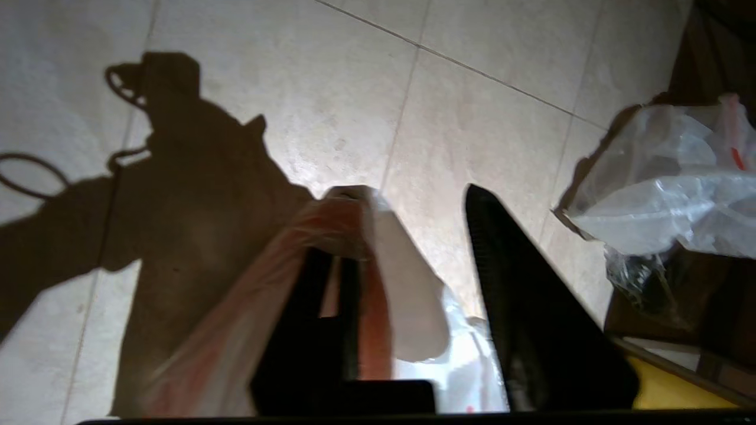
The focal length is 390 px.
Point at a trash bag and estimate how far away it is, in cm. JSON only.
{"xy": [665, 193], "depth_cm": 46.1}
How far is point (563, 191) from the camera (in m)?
0.574
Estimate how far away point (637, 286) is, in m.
0.693
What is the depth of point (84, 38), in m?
0.307
